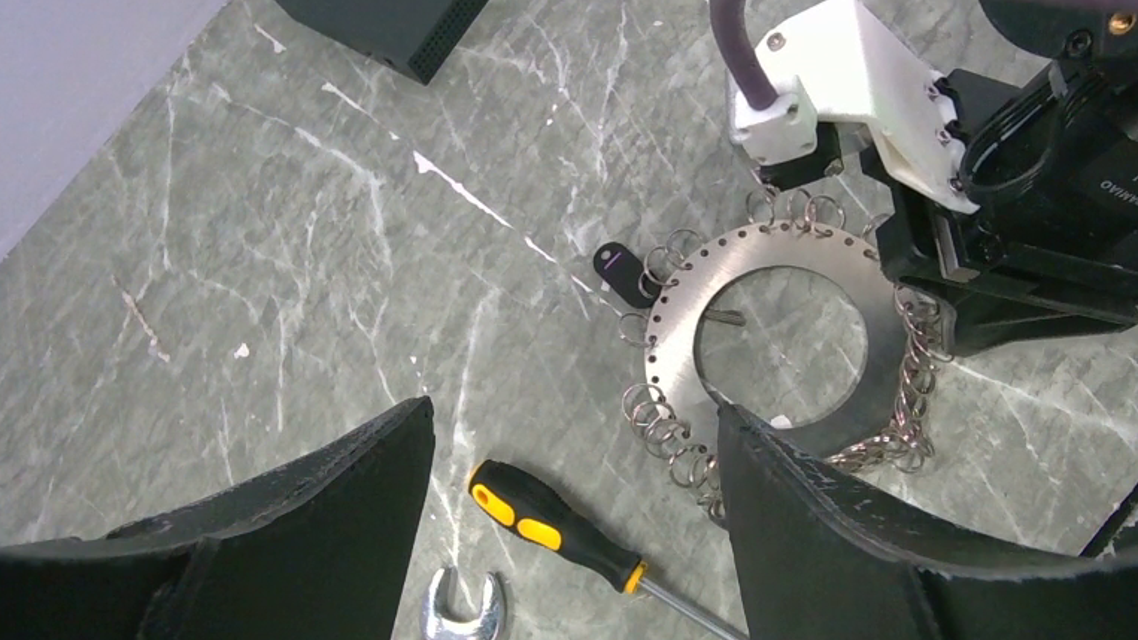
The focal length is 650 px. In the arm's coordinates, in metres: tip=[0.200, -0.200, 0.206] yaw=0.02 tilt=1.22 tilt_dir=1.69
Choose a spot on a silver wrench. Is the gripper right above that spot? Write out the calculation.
Silver wrench: pixel (458, 639)
Spot straight below the gripper: (690, 491)
Gap right in the picture ~ -0.122 m
Gap up in the picture ~ -0.074 m
Picture right, in the arm's axes = (cos(yaw), sin(yaw)) = (cos(0.02), sin(0.02)) = (1.000, 0.020)
Picture up, in the arm's axes = (-sin(yaw), cos(yaw)) = (-0.020, 1.000)
Move = gap right * picture right + gap up * picture up = -0.122 * (1.000, 0.020) + (-0.074) * (-0.020, 1.000) = (-0.121, -0.076) m
Goal = tip + move = (0.200, -0.200) + (-0.121, -0.076) = (0.079, -0.276) m
Distance to move = sqrt((-0.121)**2 + (-0.076)**2) = 0.143 m
Lined up (within 0.02 m)? 0.143 >= 0.02, so no
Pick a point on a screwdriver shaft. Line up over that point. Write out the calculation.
Screwdriver shaft: pixel (677, 603)
Spot straight below the gripper: (690, 491)
Gap right in the picture ~ -0.007 m
Gap up in the picture ~ -0.053 m
Picture right, in the arm's axes = (cos(yaw), sin(yaw)) = (cos(0.02), sin(0.02)) = (1.000, 0.020)
Picture up, in the arm's axes = (-sin(yaw), cos(yaw)) = (-0.020, 1.000)
Move = gap right * picture right + gap up * picture up = -0.007 * (1.000, 0.020) + (-0.053) * (-0.020, 1.000) = (-0.006, -0.053) m
Goal = tip + move = (0.200, -0.200) + (-0.006, -0.053) = (0.194, -0.253) m
Distance to move = sqrt((-0.006)**2 + (-0.053)**2) = 0.053 m
Lined up to begin with (within 0.02 m)? 0.053 >= 0.02, so no
